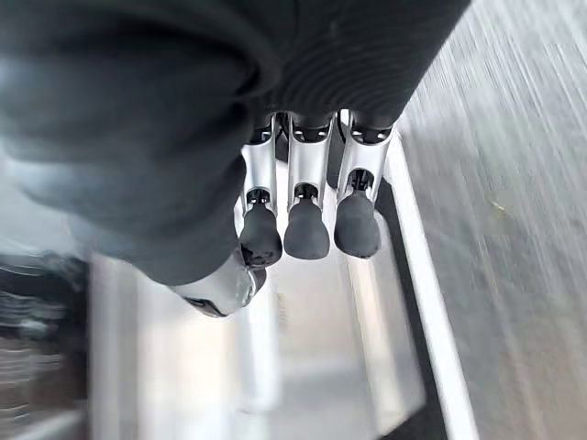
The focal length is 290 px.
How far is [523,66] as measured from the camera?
1.755 feet

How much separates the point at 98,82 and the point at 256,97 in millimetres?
33

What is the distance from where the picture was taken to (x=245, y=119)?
0.200 ft

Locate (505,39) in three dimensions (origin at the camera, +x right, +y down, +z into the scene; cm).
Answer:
(43.6, -37.9, 55.7)

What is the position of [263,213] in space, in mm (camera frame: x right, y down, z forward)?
(-7, -9, 125)

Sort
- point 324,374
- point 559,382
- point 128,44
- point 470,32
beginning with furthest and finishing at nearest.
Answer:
point 470,32 > point 559,382 > point 324,374 > point 128,44

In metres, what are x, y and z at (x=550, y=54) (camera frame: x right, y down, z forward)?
(0.482, -0.323, 0.508)

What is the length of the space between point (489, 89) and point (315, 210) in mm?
647

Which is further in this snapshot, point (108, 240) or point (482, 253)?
point (482, 253)

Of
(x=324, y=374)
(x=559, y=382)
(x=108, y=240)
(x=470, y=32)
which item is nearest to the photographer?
(x=108, y=240)

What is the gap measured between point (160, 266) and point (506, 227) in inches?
25.36

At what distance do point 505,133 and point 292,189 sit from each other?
608 mm

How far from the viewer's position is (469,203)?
579mm

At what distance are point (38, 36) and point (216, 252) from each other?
2.09 inches

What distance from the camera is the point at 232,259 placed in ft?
0.286

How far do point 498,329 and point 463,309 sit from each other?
6.2cm

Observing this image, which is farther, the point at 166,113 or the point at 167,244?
the point at 167,244

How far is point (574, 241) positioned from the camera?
0.472 m

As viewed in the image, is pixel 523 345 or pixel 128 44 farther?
pixel 523 345

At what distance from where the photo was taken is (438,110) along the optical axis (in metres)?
0.633

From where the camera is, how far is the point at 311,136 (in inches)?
4.64

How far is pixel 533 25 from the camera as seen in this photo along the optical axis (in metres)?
0.527

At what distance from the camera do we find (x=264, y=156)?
0.122 m
